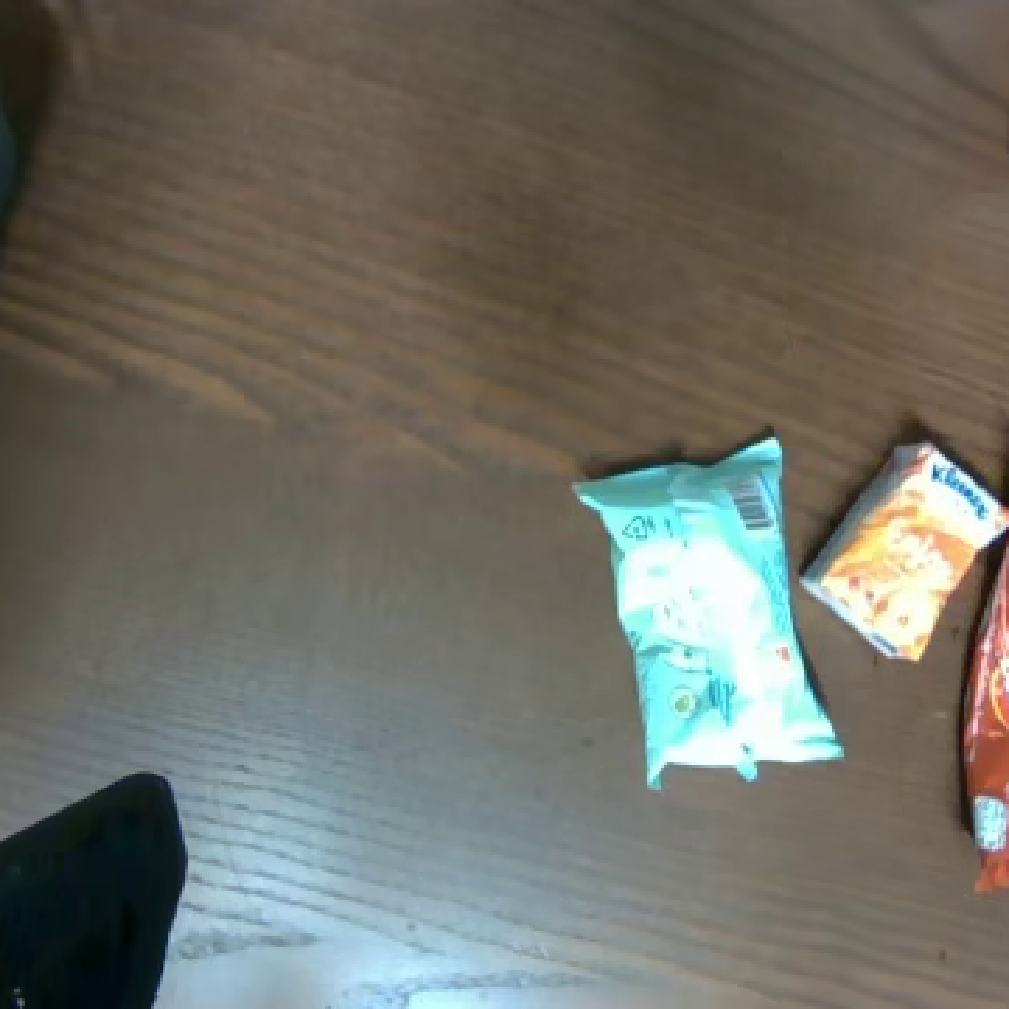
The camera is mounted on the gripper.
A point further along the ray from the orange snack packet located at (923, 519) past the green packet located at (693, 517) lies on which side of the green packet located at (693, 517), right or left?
left
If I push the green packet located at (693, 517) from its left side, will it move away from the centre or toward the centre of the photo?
away from the centre
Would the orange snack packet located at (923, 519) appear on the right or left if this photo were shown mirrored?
left
